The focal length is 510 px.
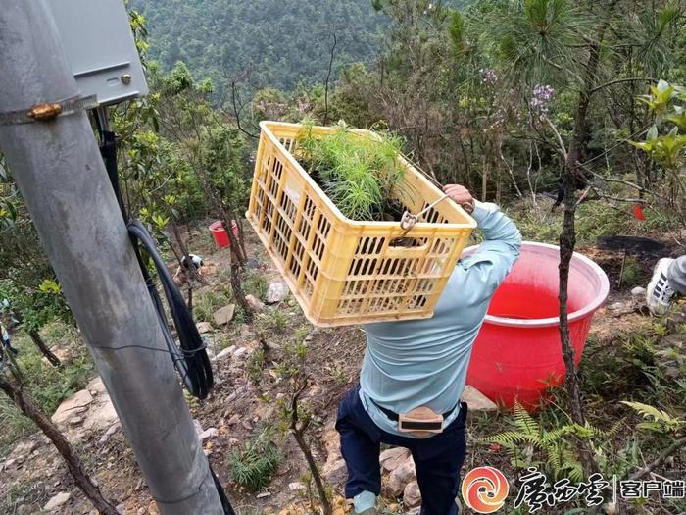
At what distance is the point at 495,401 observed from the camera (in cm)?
289

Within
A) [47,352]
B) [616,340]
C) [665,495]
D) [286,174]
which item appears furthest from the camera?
[47,352]

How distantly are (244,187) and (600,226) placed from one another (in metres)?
6.20

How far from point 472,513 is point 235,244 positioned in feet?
15.3

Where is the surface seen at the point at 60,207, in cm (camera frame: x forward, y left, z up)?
(95, 53, 9)

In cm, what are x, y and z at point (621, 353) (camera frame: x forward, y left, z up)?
(295, -161, -56)

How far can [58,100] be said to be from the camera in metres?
0.89

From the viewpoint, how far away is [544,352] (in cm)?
260

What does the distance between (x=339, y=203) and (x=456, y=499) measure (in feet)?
5.43

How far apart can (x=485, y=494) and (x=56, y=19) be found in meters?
2.14

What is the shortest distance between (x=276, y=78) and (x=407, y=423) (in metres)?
25.2

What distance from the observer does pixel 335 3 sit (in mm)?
30719

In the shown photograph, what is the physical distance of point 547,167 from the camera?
991 centimetres

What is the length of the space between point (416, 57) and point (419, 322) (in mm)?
8041

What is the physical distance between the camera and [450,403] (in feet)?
6.24

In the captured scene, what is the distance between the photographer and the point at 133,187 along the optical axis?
14.4ft

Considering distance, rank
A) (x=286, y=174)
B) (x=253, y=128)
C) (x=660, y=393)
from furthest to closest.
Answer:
(x=253, y=128) > (x=660, y=393) > (x=286, y=174)

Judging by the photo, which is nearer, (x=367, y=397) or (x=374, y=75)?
(x=367, y=397)

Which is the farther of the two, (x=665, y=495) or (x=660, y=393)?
(x=660, y=393)

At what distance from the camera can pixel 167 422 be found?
1172mm

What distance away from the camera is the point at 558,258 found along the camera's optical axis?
9.66 ft

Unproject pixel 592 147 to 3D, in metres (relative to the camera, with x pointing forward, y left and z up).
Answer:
(8.49, -4.16, 1.83)

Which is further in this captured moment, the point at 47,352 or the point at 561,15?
the point at 47,352
